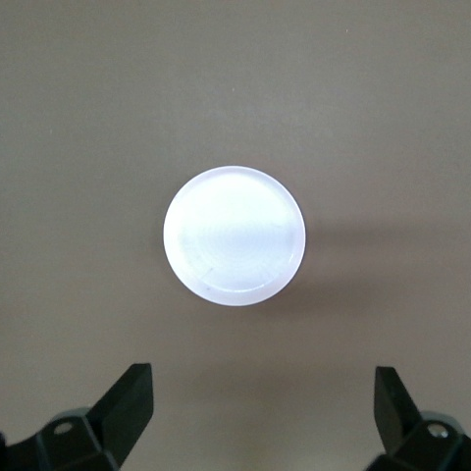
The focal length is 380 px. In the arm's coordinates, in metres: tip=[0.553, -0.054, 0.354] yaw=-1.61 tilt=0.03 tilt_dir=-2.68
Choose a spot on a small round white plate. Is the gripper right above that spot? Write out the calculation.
Small round white plate: at (233, 236)
Going straight down, the gripper lands at: (276, 243)
Error right in the picture ≈ -0.059 m
Error up in the picture ≈ 0.010 m
Picture right, in the arm's axes = (cos(yaw), sin(yaw)) = (cos(-1.61), sin(-1.61)) = (-0.039, -0.999)
Picture up, in the arm's axes = (-sin(yaw), cos(yaw)) = (0.999, -0.039)
Move = error right × picture right + error up × picture up = -0.059 × (-0.039, -0.999) + 0.010 × (0.999, -0.039) = (0.012, 0.059) m
Goal = tip + move = (0.553, -0.054) + (0.012, 0.059) = (0.565, 0.005) m
Length of the move = √(0.012² + 0.059²) = 0.060 m
Lined up (within 0.02 m)? 0.060 ≥ 0.02, so no
